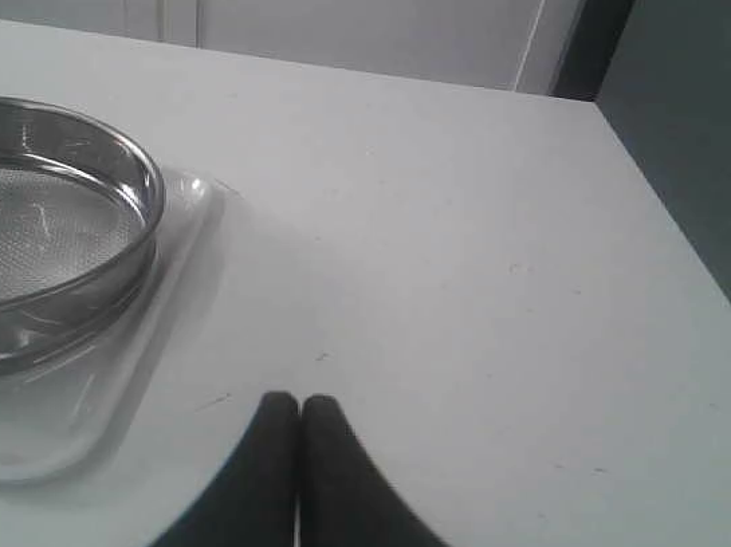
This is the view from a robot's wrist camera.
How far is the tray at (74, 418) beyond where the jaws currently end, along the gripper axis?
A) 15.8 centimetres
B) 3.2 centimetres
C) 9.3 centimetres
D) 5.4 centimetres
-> A
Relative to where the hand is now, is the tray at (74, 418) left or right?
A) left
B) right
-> A
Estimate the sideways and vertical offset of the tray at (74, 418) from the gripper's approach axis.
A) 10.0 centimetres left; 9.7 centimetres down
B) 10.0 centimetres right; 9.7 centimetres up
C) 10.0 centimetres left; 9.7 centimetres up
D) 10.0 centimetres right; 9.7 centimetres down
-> A
